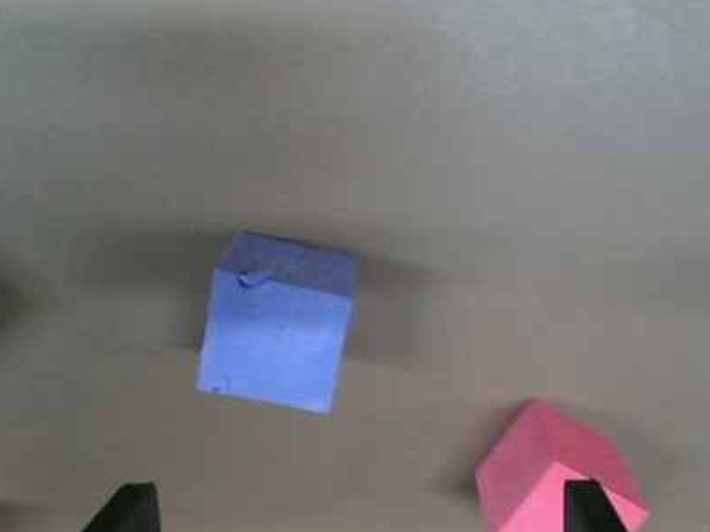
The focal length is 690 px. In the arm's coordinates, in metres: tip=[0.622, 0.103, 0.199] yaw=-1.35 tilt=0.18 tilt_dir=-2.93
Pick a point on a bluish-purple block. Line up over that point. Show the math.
Bluish-purple block: pixel (283, 294)
Where the gripper would land: (382, 242)
Offset right in the picture ≈ -0.042 m
Offset up in the picture ≈ -0.006 m
Picture right, in the arm's axes = (cos(yaw), sin(yaw)) = (cos(-1.35), sin(-1.35)) = (0.219, -0.976)
Picture up, in the arm's axes = (-sin(yaw), cos(yaw)) = (0.976, 0.219)
Move = offset right · picture right + offset up · picture up = -0.042 · (0.219, -0.976) + (-0.006) · (0.976, 0.219) = (-0.015, 0.040) m
Goal = tip + move = (0.622, 0.103) + (-0.015, 0.040) = (0.607, 0.143) m
Length of the move = √((-0.015)² + 0.040²) = 0.043 m
Lined up before moving (within 0.02 m)? 0.043 ≥ 0.02, so no
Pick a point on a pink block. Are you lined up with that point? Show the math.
Pink block: pixel (548, 449)
Where the gripper would land: (382, 242)
Offset right in the picture ≈ 0.082 m
Offset up in the picture ≈ -0.097 m
Picture right, in the arm's axes = (cos(yaw), sin(yaw)) = (cos(-1.35), sin(-1.35)) = (0.219, -0.976)
Picture up, in the arm's axes = (-sin(yaw), cos(yaw)) = (0.976, 0.219)
Move = offset right · picture right + offset up · picture up = 0.082 · (0.219, -0.976) + (-0.097) · (0.976, 0.219) = (-0.077, -0.101) m
Goal = tip + move = (0.622, 0.103) + (-0.077, -0.101) = (0.545, 0.002) m
Length of the move = √((-0.077)² + (-0.101)²) = 0.127 m
Lined up (within 0.02 m)? 0.127 ≥ 0.02, so no
